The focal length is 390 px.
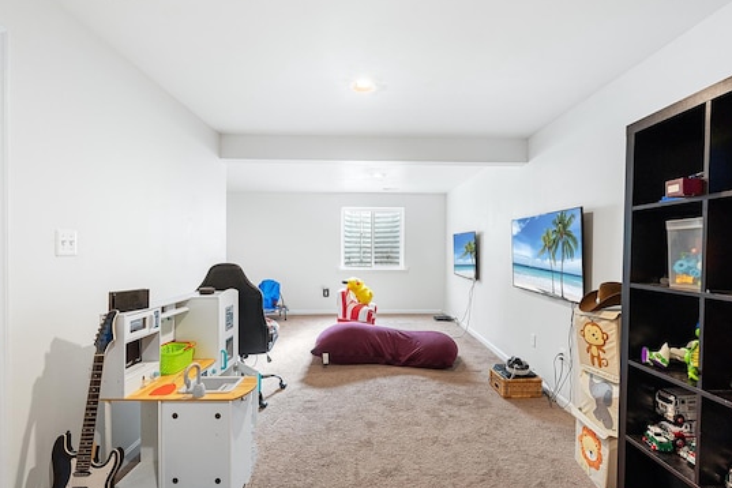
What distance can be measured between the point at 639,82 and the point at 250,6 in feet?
7.03

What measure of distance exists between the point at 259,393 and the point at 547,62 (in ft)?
10.3

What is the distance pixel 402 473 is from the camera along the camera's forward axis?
86.5 inches

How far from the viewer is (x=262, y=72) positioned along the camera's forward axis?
7.93 ft

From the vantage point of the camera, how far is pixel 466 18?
180 centimetres

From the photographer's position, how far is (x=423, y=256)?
295 inches

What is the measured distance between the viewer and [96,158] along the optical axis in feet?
6.68

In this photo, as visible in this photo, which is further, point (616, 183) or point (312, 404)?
point (312, 404)

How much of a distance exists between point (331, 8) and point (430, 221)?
5.98 m

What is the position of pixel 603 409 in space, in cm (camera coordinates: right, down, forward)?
(131, 91, 207)

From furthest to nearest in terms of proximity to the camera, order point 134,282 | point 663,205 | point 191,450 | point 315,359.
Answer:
point 315,359
point 134,282
point 191,450
point 663,205

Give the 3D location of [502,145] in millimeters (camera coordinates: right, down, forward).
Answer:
(1351, -973, 3801)

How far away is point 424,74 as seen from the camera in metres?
2.39

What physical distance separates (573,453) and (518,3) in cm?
257

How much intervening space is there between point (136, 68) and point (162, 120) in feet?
1.20

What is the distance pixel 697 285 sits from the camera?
144 cm

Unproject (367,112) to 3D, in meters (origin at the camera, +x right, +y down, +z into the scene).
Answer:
(0.01, -1.03, 3.06)

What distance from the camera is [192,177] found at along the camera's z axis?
10.4 ft

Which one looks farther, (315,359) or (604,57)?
(315,359)

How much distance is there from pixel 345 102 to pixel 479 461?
2.57 m

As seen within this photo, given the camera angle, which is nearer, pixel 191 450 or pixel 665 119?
pixel 665 119

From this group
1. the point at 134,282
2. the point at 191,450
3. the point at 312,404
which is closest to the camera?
the point at 191,450

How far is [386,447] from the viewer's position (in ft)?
8.16
